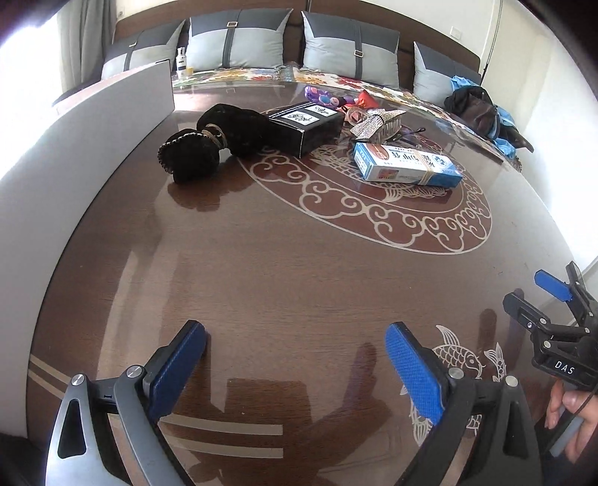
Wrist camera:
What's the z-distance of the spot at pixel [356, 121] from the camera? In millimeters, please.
284 mm
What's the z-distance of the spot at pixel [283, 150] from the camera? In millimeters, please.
226 mm
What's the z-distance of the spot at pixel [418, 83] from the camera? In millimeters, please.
951 mm
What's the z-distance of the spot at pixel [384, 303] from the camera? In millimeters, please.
140 mm
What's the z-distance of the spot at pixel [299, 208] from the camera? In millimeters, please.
180 mm
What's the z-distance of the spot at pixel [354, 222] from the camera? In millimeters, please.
177 mm
